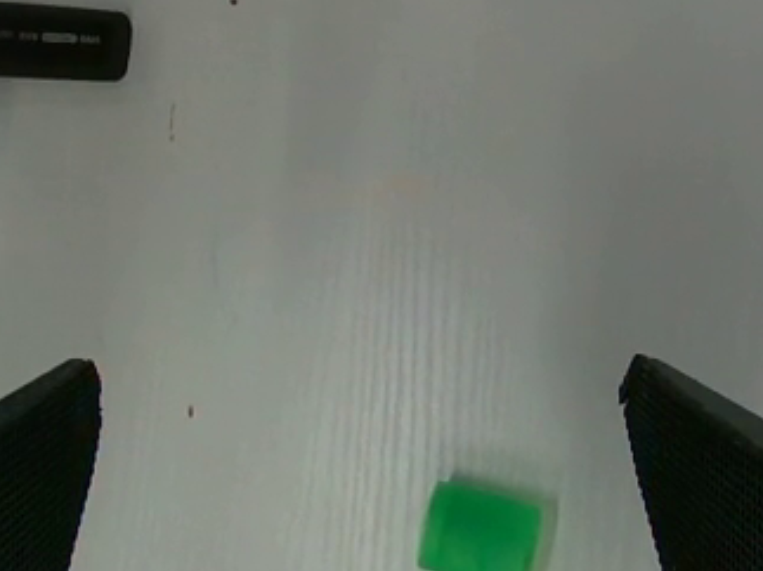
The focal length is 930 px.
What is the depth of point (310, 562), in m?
0.289
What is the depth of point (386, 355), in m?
0.283
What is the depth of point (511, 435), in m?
0.269
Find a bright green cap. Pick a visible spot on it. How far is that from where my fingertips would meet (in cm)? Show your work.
Where the fingertips would meet: pixel (357, 382), depth ≈ 14.9 cm
Bright green cap: pixel (478, 539), depth ≈ 26.0 cm
Forward = object depth - fingertip depth = 26.0 - 14.9 = 11.1 cm
Right of the fingertips ≈ 3.3 cm
Down from the fingertips ≈ 6.0 cm
Distance = √(forward² + right² + down²) = √(11.1² + 3.3² + 6.0²) = 13.0 cm
